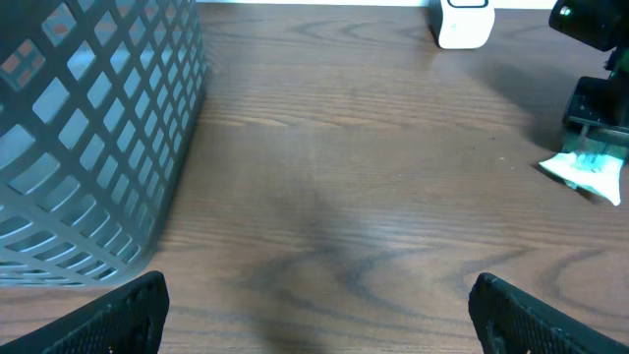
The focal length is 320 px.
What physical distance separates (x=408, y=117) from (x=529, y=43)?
12.75 inches

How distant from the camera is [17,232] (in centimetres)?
17.6

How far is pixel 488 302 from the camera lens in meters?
0.086

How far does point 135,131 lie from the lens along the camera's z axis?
0.263 metres

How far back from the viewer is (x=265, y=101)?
47.7cm

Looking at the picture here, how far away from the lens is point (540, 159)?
1.396 ft

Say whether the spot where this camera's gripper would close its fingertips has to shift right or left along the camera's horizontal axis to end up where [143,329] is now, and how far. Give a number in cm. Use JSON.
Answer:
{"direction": "left", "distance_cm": 4.7}

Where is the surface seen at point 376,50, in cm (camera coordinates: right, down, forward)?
(10.4, -22.2, 55.8)

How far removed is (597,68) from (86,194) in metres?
0.742

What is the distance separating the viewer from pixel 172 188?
36.3 centimetres

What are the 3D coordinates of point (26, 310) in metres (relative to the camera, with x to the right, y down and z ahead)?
(-0.281, 0.128, 0.306)

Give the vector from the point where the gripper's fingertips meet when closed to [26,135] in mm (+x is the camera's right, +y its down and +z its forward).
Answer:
(-151, -56, 69)

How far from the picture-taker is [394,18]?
62.1 centimetres

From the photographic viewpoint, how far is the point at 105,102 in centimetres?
21.9

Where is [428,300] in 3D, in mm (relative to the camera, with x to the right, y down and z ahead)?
(111, 123, 319)

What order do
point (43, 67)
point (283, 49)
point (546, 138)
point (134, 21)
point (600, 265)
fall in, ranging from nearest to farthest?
point (43, 67) < point (134, 21) < point (600, 265) < point (546, 138) < point (283, 49)

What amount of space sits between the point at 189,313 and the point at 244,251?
7.8 centimetres

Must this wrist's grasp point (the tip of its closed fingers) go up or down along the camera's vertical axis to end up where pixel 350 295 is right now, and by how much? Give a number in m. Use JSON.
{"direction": "down", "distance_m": 0.085}

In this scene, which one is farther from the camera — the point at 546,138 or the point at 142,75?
the point at 546,138

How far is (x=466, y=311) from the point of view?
0.314m

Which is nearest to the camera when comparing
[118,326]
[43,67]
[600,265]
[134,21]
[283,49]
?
[118,326]

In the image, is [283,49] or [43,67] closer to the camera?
[43,67]

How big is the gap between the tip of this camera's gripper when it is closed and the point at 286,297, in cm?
24.1

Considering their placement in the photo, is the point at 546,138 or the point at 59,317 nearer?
the point at 59,317

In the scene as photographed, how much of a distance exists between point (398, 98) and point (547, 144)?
0.216 m

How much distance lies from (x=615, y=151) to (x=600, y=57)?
12.99 inches

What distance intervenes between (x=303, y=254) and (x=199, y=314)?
0.117m
